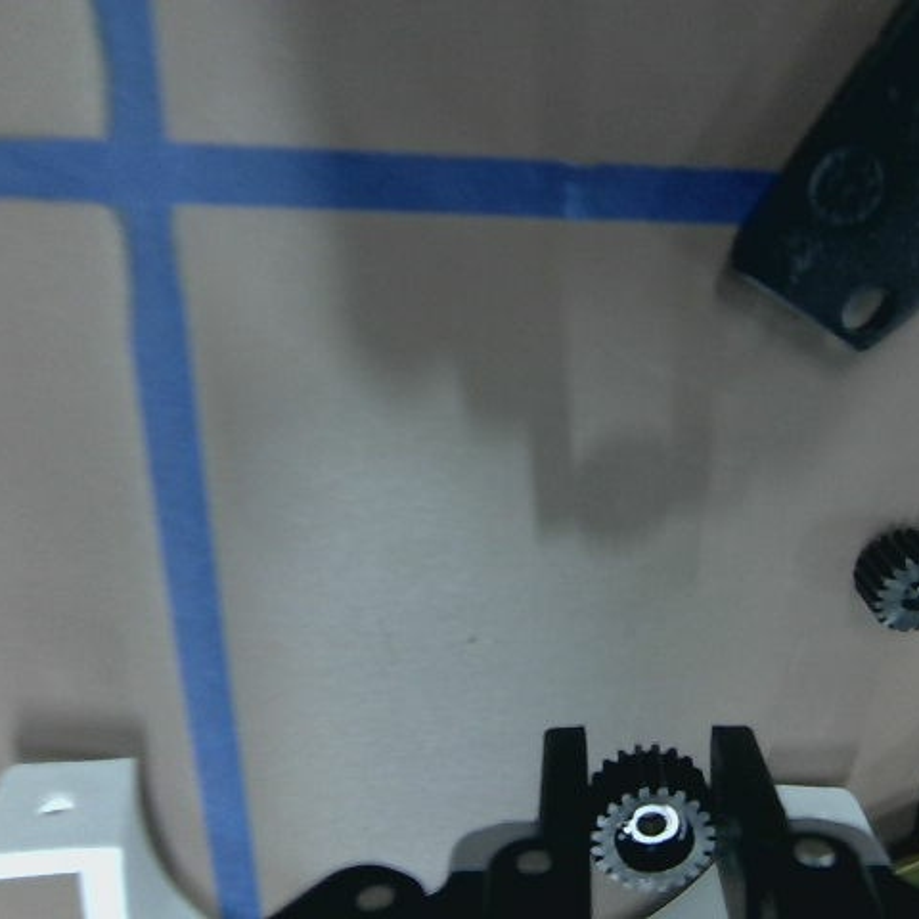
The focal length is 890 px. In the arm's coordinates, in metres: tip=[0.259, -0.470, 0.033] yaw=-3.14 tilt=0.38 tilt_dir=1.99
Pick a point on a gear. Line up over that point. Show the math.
Gear: pixel (908, 579)
Going straight down, the gripper lands at: (648, 781)
Error right in the picture ≈ 0.067 m
Error up in the picture ≈ 0.011 m
Picture right, in the arm's axes = (cos(yaw), sin(yaw)) = (cos(-3.14), sin(-3.14)) = (-1.000, -0.002)
Picture up, in the arm's axes = (-sin(yaw), cos(yaw)) = (0.002, -1.000)
Move = error right · picture right + error up · picture up = 0.067 · (-1.000, -0.002) + 0.011 · (0.002, -1.000) = (-0.067, -0.011) m
New position = tip + move = (0.259, -0.470) + (-0.067, -0.011) = (0.192, -0.481) m
Distance to move = √((-0.067)² + (-0.011)²) = 0.068 m
Lined up before the move (within 0.02 m)? 0.068 ≥ 0.02, so no
